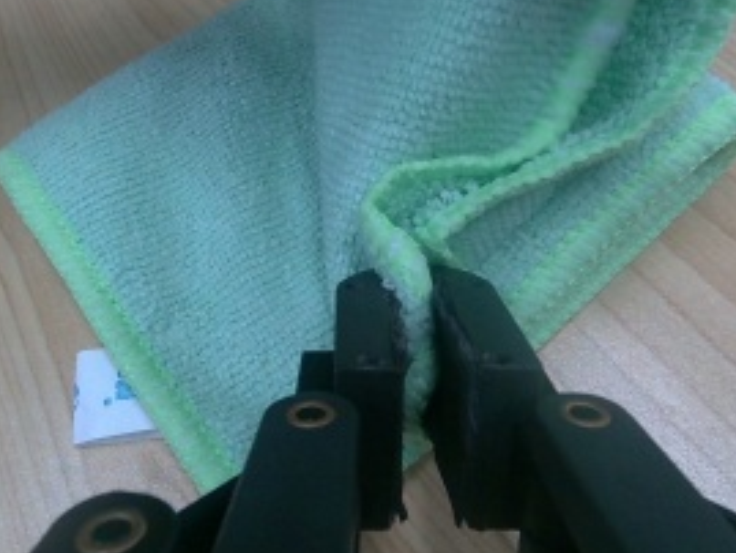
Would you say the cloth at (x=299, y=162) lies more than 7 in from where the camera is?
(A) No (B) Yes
(A) No
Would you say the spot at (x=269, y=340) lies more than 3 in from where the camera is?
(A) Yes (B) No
(A) Yes
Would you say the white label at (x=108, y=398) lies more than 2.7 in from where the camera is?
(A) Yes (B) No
(A) Yes
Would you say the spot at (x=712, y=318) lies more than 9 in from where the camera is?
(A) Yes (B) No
(B) No
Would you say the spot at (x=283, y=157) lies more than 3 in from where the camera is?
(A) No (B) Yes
(B) Yes
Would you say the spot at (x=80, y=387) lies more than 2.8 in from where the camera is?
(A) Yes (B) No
(A) Yes
